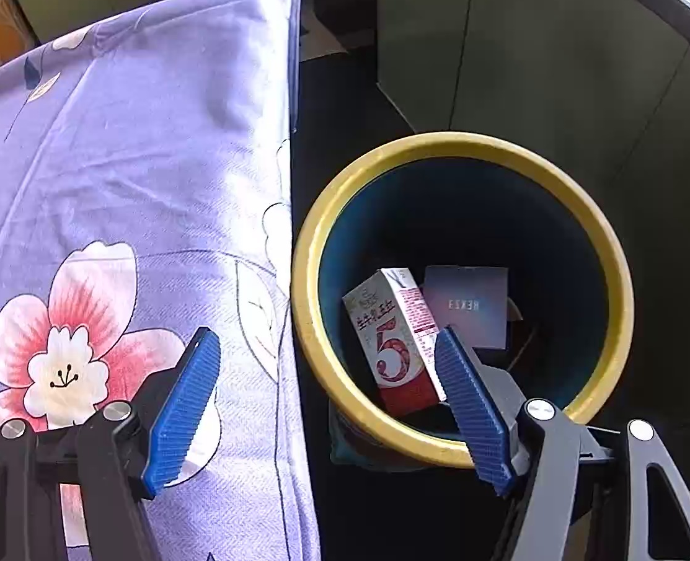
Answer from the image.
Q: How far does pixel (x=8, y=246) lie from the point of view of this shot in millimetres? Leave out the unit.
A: 192
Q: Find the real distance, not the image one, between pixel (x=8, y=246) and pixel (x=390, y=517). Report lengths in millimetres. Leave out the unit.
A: 804
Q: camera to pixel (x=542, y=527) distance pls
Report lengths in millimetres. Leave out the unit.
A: 47
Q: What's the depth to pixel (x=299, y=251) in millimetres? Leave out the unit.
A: 230
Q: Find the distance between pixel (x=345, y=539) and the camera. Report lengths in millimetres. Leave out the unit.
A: 682
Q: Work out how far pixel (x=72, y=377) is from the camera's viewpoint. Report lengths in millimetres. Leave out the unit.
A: 157
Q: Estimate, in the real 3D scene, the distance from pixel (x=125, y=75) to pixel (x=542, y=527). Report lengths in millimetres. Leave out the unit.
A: 383
